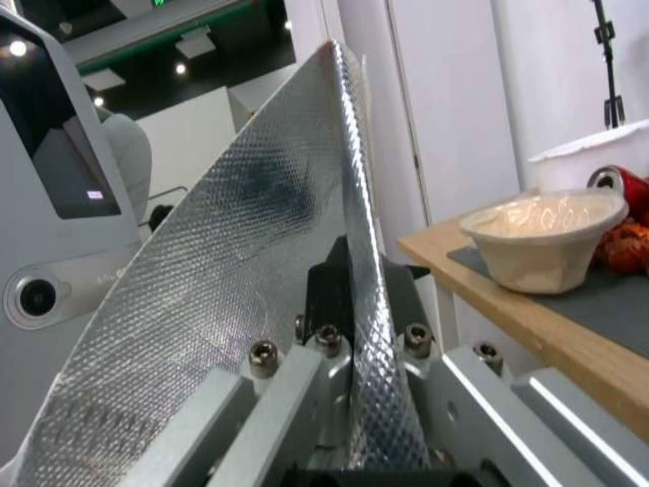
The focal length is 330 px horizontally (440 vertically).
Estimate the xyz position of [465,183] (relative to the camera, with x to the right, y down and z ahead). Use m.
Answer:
(0.565, -0.190, 1.320)

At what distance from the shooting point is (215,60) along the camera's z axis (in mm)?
5037

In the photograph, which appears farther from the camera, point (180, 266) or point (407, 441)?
point (180, 266)

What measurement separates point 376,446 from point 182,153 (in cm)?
344.1

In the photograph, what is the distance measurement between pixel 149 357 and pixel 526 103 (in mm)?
1440

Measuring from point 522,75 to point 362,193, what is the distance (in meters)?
1.389

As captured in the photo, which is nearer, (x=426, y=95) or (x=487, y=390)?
(x=487, y=390)

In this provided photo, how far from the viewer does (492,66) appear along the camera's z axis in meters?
1.265

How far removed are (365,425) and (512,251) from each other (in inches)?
12.96

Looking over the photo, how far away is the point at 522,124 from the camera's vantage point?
1.271 m

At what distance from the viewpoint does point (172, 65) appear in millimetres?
4925

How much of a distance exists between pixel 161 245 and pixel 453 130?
133.5cm

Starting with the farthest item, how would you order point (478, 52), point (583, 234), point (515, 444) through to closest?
point (478, 52) > point (583, 234) > point (515, 444)

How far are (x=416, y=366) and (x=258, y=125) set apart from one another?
100mm

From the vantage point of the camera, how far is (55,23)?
344.9 centimetres

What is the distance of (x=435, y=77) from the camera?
1.266 metres

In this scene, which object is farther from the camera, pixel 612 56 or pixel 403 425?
pixel 612 56

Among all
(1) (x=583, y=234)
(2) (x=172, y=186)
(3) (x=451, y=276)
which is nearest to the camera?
(1) (x=583, y=234)

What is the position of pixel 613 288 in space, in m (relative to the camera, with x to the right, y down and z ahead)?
(0.292, 0.032, 0.328)

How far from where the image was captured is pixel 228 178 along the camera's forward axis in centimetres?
14.4

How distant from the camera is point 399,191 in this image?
4.840ft

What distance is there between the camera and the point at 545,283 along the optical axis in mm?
351

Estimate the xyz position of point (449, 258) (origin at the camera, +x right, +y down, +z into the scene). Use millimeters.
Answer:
(233, 17, 616)
